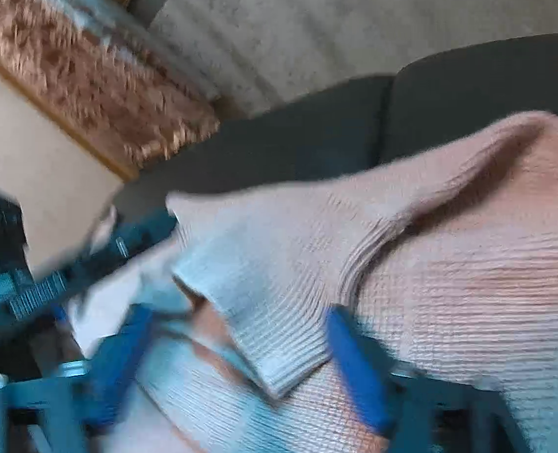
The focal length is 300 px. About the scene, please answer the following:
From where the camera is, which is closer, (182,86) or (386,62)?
(386,62)

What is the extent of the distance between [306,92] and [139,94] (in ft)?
0.96

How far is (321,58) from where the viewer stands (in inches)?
16.39

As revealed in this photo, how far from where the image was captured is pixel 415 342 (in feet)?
0.34

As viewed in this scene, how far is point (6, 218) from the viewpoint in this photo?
133mm

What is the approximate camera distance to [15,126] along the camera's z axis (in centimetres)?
119.0

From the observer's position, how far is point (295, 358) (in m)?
0.13

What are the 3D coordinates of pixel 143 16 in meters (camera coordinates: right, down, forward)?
(-0.240, -0.397, 0.422)

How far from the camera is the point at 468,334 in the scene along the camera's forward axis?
0.09 metres

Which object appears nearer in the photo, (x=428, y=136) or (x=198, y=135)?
(x=428, y=136)

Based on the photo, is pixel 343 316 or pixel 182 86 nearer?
pixel 343 316

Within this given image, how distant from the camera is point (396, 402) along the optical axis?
0.238ft

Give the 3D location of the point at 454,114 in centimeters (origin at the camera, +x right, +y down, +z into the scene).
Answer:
(12.9, -7.7, 17.9)

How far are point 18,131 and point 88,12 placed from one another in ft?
4.91

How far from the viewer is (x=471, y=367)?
82mm

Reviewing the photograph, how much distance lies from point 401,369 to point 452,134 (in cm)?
15.8

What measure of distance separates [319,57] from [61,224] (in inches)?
67.46

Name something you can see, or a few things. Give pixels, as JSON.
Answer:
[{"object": "ribbed cuff", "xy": [278, 354]}]
